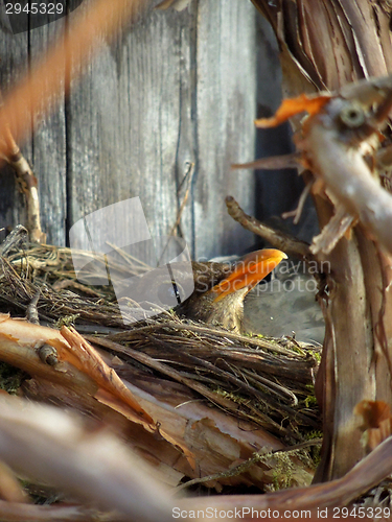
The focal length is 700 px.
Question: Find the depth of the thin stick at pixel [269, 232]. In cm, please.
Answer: 31.0 cm.

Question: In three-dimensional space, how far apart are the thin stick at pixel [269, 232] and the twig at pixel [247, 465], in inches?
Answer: 4.8 in.

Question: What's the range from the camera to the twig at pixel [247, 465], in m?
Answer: 0.348 m.

